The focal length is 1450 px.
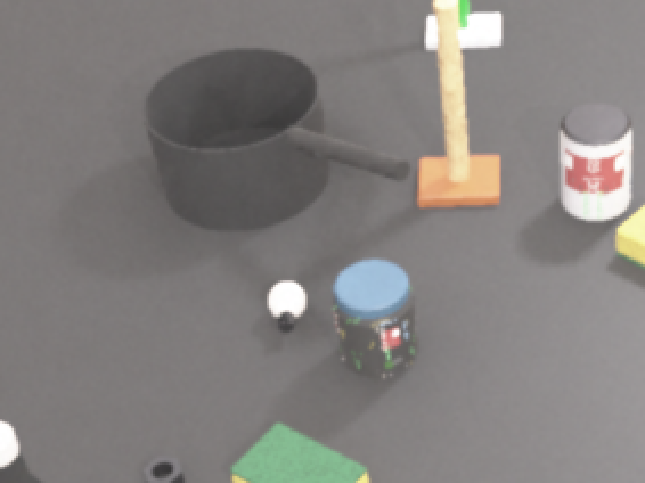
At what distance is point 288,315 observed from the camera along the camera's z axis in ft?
4.825

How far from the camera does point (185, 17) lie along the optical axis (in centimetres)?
198.9

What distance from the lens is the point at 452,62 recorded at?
1.516 meters

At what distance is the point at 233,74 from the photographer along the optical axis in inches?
67.66

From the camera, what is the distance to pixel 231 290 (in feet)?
5.088

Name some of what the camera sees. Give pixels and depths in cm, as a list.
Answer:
- pot [247,115]: 175.5 cm
- jar [374,317]: 136.9 cm

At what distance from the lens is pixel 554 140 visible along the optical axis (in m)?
1.682

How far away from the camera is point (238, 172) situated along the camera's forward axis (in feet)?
5.142
